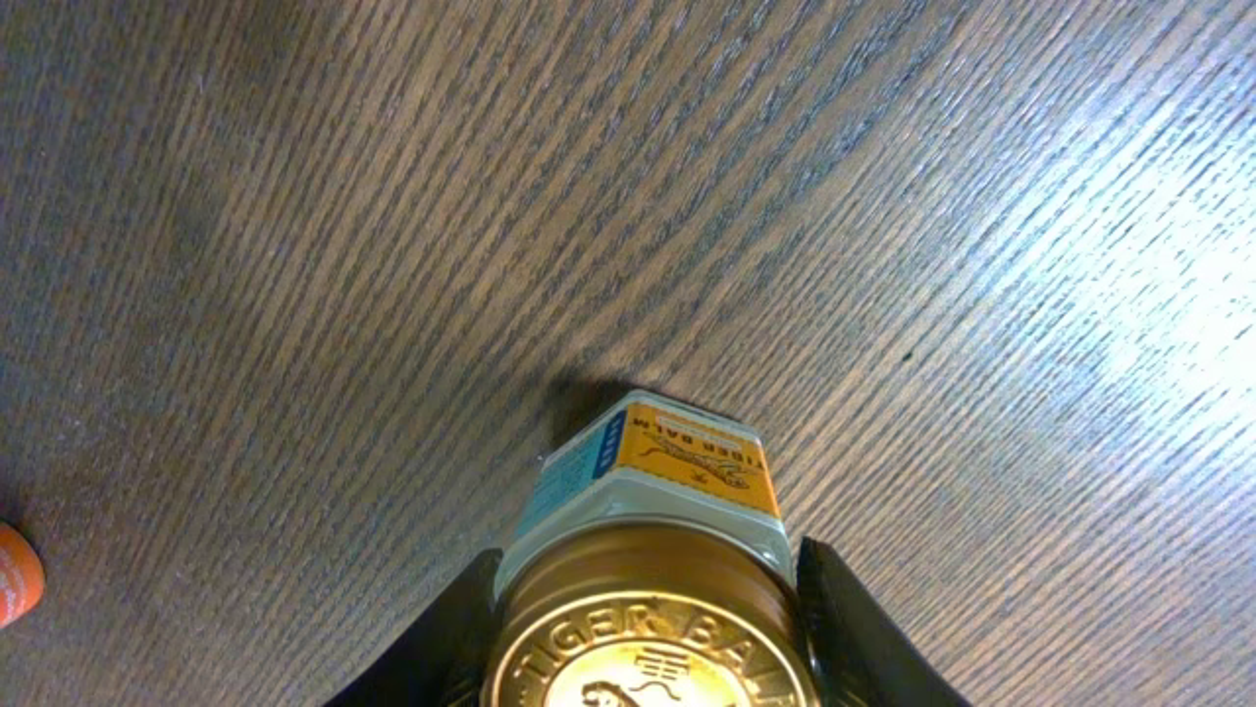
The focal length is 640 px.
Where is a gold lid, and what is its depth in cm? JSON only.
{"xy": [652, 621], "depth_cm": 6.9}
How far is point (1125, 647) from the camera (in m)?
0.124
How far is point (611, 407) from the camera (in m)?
0.116
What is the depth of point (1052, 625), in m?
0.124
